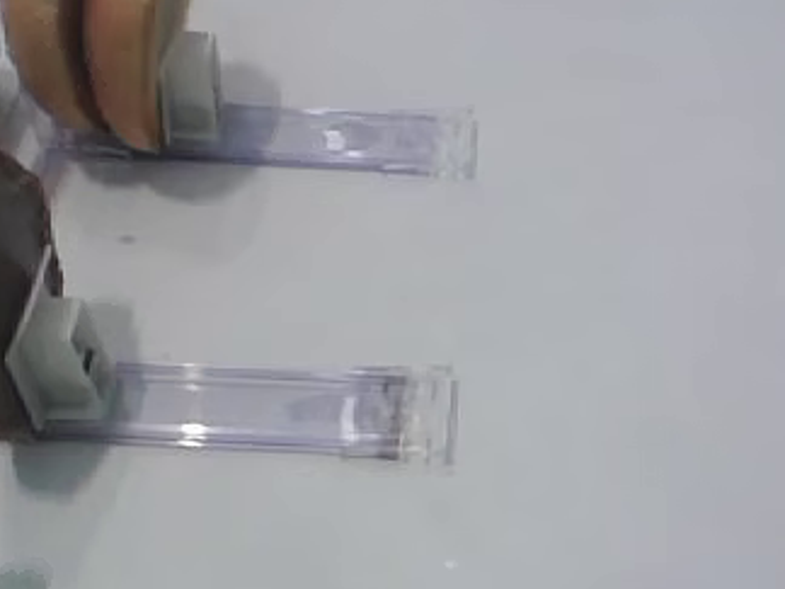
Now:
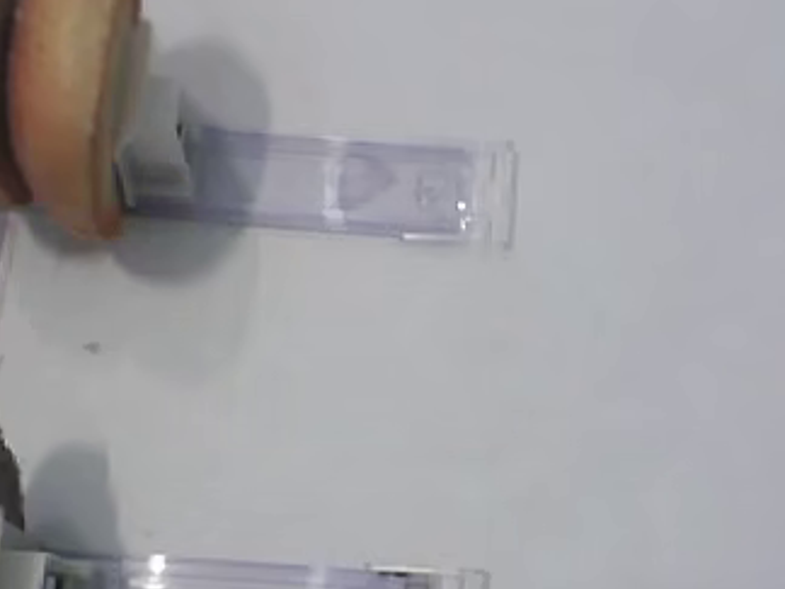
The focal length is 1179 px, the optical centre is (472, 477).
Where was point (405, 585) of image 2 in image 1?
[388, 386]
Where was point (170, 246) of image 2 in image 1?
[196, 177]
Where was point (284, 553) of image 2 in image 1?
[282, 367]
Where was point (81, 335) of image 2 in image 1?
[118, 231]
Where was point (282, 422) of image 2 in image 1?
[283, 282]
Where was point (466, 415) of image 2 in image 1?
[439, 276]
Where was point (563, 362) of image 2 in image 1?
[520, 242]
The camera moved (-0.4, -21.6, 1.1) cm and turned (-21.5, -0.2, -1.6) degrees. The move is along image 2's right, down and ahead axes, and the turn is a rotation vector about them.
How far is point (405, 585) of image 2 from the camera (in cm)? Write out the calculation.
In image 1: (388, 386)
Lens distortion: small
Corrected for the turn = (388, 386) rotated by (21.5, 0.2, 1.6) degrees = (393, -98)
Parallax in y = -98 − 585 = -683 px
Pixels from centre = -98 − 477 = -575 px
Depth = (focal length × move down − pixels from centre × move ahead) ÷ parallax = (1179 × (-21.6) − (-575) × 1.1) ÷ (-683) = (-25466.4 − (-632.5)) ÷ (-683) = -24833.9 ÷ (-683) = 36.4 cm
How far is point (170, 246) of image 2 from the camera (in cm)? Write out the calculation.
In image 1: (196, 177)
Lens distortion: small
Corrected for the turn = (196, 177) rotated by (21.5, 0.2, 1.6) degrees = (164, -382)
Parallax in y = -382 − 246 = -628 px
Pixels from centre = -382 − 477 = -859 px
Depth = (focal length × move down − pixels from centre × move ahead) ÷ parallax = (1179 × (-21.6) − (-859) × 1.1) ÷ (-628) = (-25466.4 − (-944.9)) ÷ (-628) = -24521.5 ÷ (-628) = 39.0 cm
